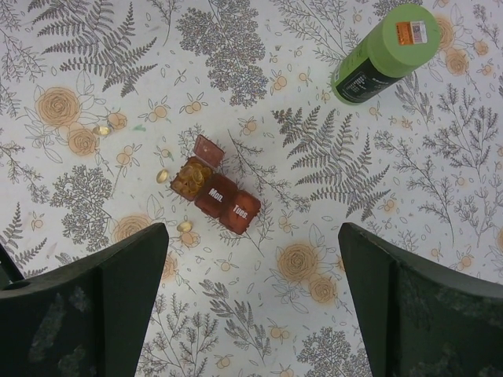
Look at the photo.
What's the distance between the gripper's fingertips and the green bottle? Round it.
about 20 cm

